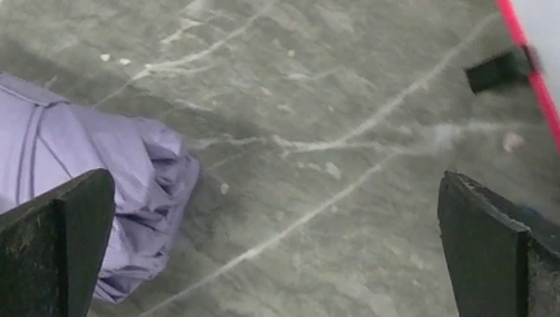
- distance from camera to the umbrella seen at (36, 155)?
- ~22.7 centimeters
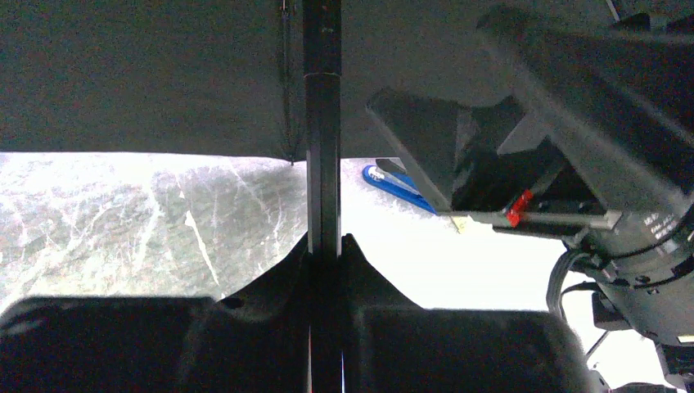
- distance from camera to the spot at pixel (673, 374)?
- ~20.6 centimeters
